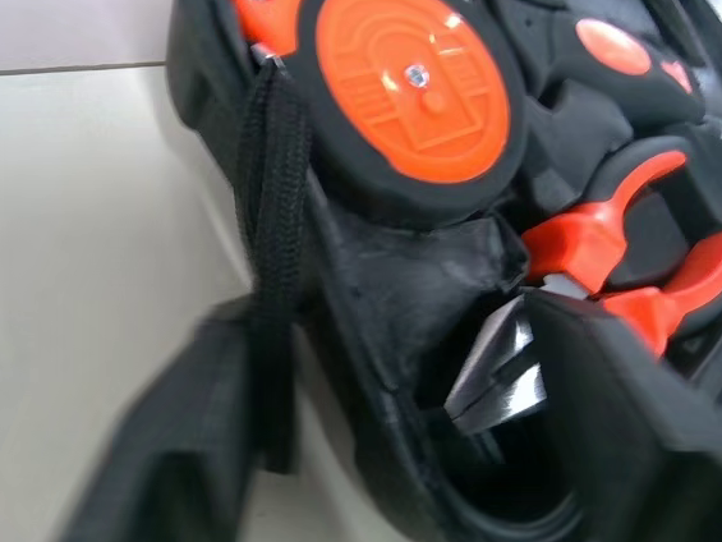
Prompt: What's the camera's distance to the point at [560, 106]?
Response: About 5.4 in from the camera.

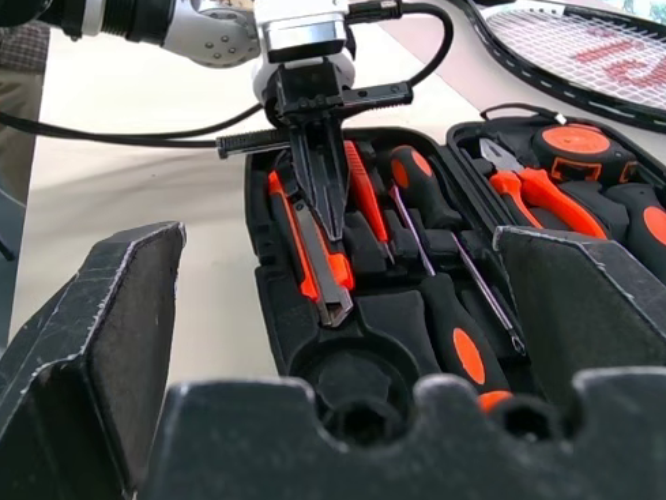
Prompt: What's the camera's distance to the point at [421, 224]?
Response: About 13.0 in from the camera.

